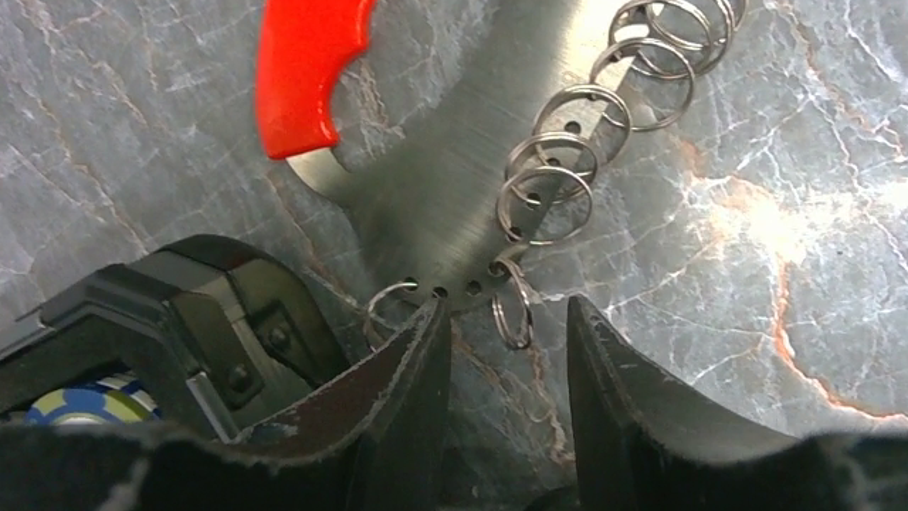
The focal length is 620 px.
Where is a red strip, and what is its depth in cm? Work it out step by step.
Position in the image: (322, 19)
Edges: (266, 1), (368, 31)
Span in the image = √((368 - 266)² + (31 - 1)²) = 106 px
Physical span ≈ 2.6 cm
Distance = focal length × physical span / span in the image = 620 × 2.6 / 106 = 15.2 cm
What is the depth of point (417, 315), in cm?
13.0
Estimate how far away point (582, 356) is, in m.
0.108
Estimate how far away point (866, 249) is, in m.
0.146
